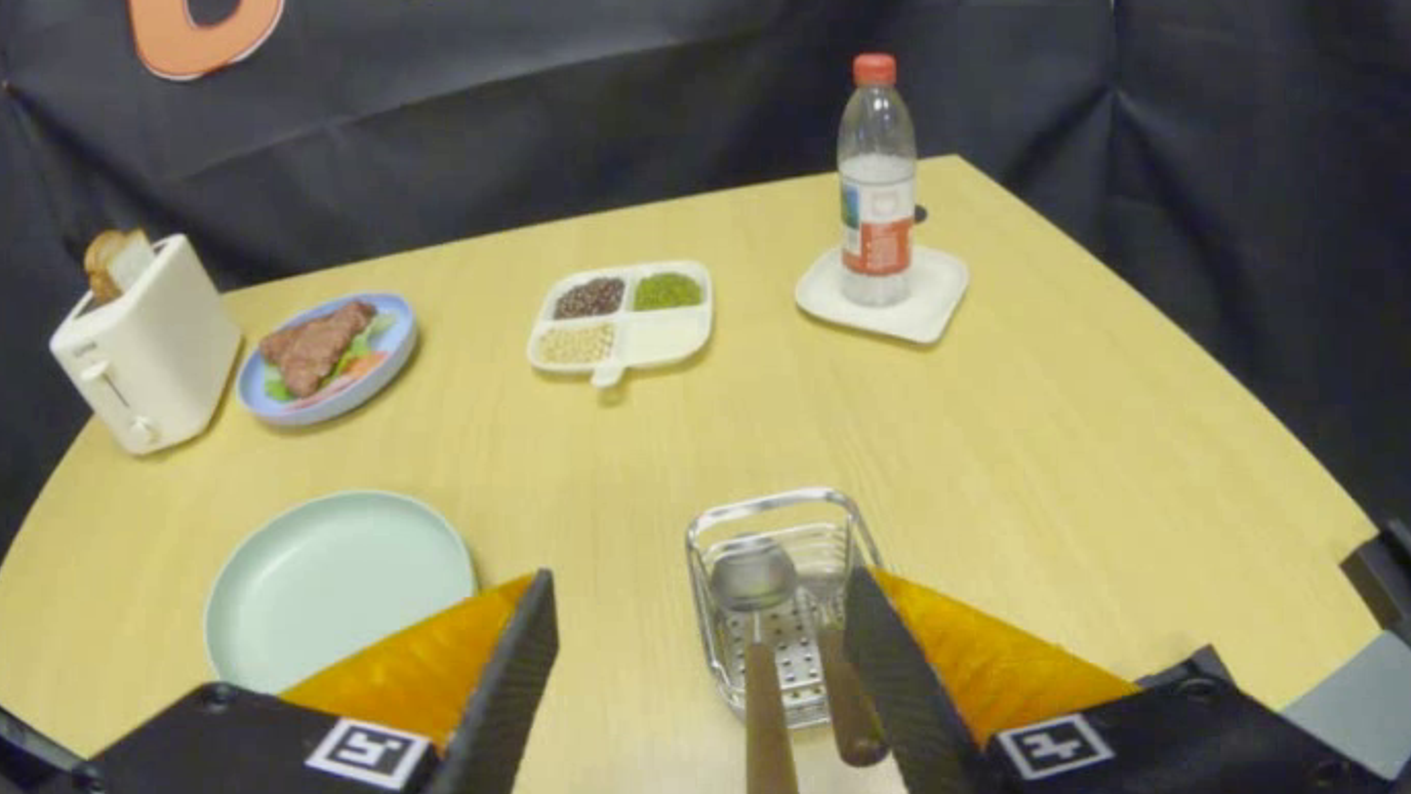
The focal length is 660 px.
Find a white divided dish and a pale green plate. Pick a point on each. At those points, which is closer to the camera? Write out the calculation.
White divided dish: at (622, 325), depth ≈ 56.7 cm
Pale green plate: at (339, 581), depth ≈ 33.9 cm
Depths: 33.9 < 56.7
Answer: pale green plate
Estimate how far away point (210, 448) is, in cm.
47.5
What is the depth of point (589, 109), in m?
0.862
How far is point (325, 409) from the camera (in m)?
0.487
